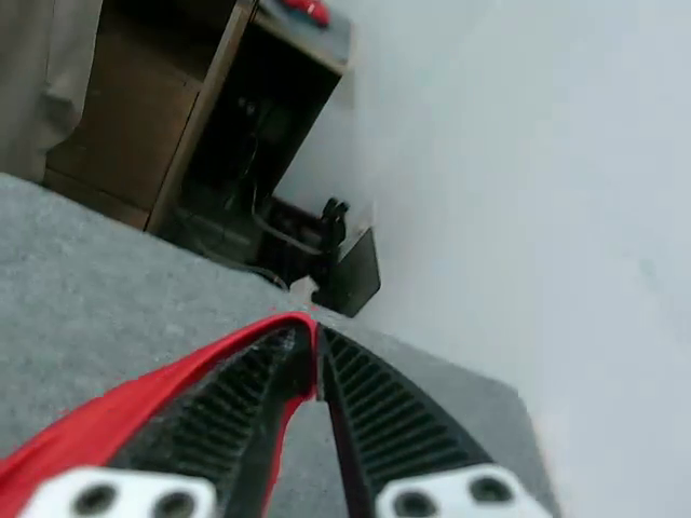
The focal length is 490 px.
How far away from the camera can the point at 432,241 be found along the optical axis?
1111 mm

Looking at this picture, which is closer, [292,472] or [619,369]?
[292,472]

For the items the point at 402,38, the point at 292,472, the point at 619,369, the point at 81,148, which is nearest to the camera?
the point at 292,472

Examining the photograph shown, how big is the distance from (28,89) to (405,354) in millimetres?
640

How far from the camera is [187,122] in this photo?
3.533 feet

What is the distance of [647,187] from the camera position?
0.626 m

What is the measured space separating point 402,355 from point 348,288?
867 mm

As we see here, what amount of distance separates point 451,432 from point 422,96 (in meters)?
1.438

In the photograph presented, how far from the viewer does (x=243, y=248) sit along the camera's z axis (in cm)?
157.8

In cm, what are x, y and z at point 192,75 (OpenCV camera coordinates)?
(-31.0, -37.6, 104.4)

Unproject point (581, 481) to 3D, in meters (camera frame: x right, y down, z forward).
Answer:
(0.278, 0.264, 0.565)

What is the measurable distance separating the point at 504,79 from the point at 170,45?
0.742 metres

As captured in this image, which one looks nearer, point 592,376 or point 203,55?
point 592,376

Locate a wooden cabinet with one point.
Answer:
(215, 120)

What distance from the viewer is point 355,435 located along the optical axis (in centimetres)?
9.2

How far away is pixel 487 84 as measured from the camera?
1.113m

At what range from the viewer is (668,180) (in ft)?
1.963

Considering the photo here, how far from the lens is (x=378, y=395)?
3.98 inches
